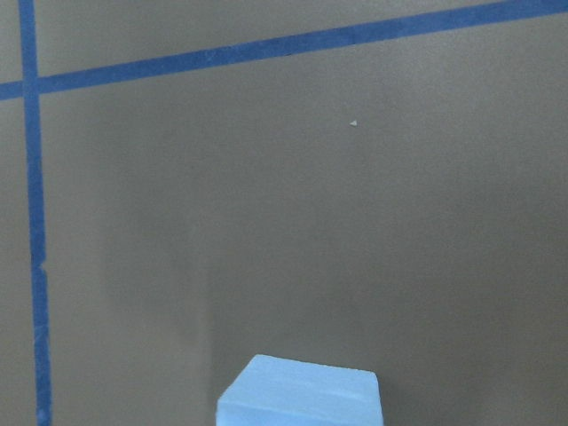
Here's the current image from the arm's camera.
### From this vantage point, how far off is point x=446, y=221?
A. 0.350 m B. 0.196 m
B

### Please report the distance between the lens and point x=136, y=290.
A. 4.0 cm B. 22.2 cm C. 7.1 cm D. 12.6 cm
B

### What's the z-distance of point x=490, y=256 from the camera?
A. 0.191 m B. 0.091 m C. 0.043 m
A

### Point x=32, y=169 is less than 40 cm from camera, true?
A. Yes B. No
A

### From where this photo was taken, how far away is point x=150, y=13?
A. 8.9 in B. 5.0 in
A

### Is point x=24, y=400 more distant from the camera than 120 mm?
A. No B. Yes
B

